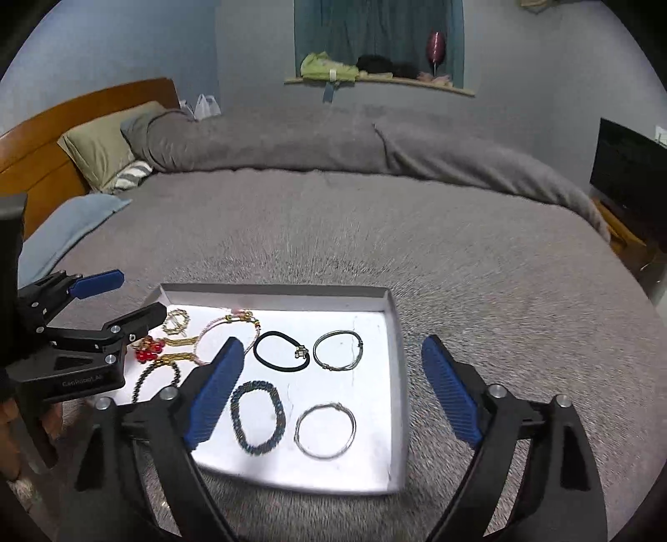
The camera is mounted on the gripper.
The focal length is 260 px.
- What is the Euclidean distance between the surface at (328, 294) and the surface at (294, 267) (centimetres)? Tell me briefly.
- approx 10.0cm
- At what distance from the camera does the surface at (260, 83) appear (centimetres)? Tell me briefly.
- The depth is 175.3cm.
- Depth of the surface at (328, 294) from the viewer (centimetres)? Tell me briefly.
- Estimated at 27.0cm.
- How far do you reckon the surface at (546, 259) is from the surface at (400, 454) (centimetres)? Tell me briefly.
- 41.9cm
